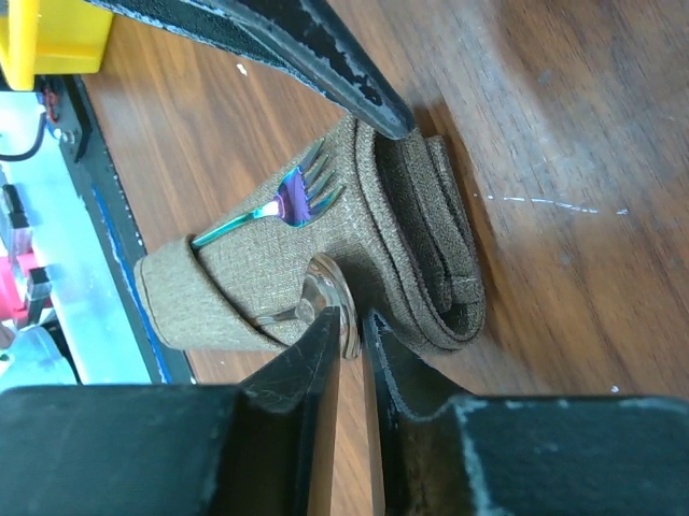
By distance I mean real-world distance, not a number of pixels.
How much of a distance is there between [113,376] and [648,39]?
664 millimetres

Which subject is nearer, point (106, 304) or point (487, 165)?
point (487, 165)

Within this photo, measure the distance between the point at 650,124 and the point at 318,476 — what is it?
0.111 meters

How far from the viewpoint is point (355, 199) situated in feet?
0.434

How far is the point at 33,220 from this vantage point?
720mm

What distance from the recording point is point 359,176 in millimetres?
132

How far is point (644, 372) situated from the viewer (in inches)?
4.57

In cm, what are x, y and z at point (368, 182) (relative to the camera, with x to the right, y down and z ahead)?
(0.5, -2.5, 12.8)

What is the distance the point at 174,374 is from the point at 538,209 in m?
0.378

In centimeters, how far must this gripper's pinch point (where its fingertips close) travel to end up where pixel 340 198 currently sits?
4.1

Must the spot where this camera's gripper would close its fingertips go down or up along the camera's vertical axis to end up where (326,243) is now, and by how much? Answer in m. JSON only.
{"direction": "up", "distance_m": 0.026}

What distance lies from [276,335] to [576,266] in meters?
0.130

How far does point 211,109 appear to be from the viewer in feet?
0.787

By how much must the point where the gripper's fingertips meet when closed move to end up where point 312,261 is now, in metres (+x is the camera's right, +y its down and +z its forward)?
(-0.013, -0.019, 0.001)

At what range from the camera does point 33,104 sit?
0.524m

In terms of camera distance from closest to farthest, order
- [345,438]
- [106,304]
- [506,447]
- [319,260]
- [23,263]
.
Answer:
[506,447] → [319,260] → [345,438] → [106,304] → [23,263]

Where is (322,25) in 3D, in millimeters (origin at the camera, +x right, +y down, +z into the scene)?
(-5, -39, 68)

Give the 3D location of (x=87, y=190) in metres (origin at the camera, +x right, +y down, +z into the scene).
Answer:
(-0.279, -0.078, 0.441)

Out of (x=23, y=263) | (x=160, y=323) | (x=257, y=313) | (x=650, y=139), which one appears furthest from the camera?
(x=23, y=263)

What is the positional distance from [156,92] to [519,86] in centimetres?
25.2

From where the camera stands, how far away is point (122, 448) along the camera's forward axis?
31 millimetres

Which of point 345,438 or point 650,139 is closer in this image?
point 650,139

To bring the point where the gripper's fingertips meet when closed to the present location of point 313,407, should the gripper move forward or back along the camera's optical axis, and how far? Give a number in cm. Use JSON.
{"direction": "back", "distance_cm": 7.5}

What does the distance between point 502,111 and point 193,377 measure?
344 mm

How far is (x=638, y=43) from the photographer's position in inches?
3.89

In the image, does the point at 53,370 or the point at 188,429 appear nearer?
the point at 188,429

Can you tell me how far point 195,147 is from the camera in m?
0.265
